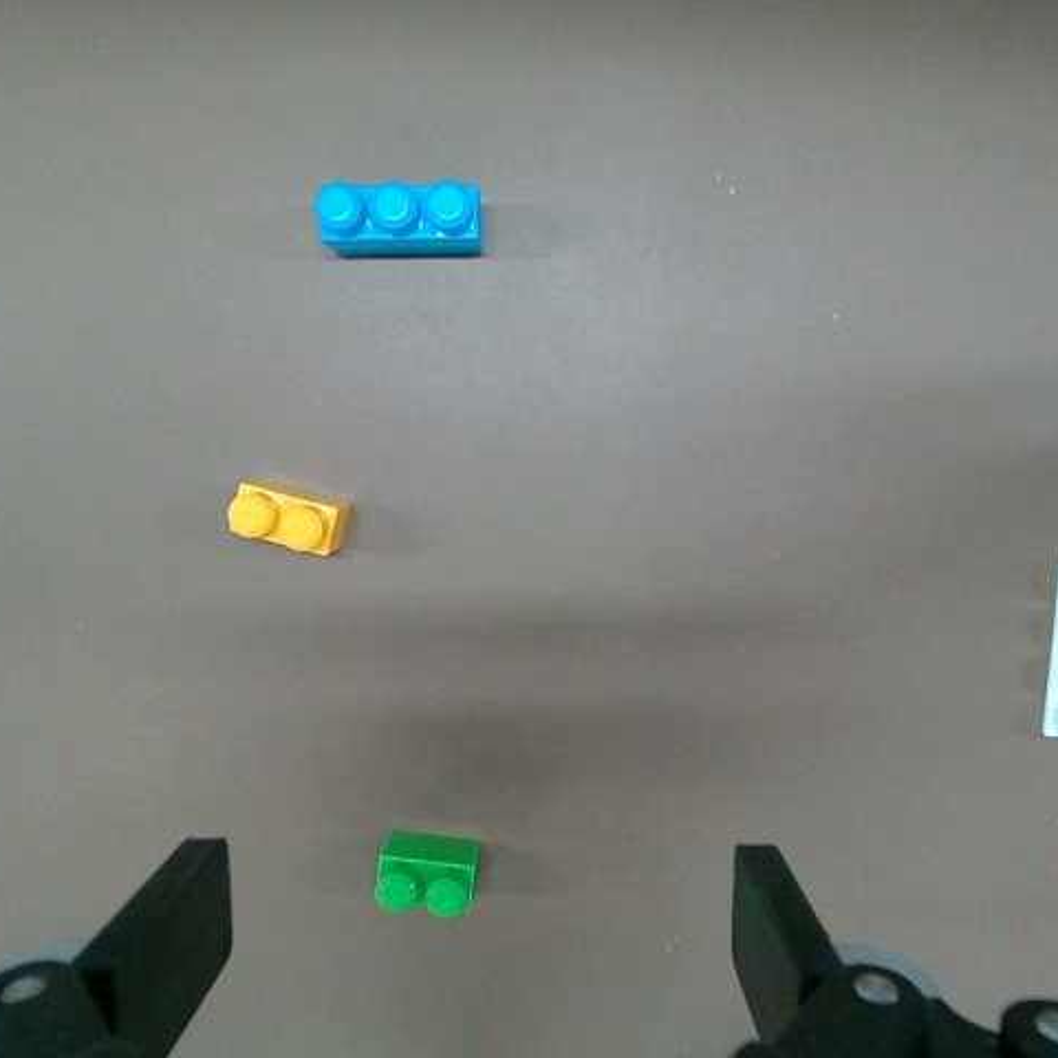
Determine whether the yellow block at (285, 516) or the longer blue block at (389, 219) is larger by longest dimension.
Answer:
the longer blue block
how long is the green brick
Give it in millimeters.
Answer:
around 62mm
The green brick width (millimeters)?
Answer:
around 44mm
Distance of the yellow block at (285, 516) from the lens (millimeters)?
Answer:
around 514mm
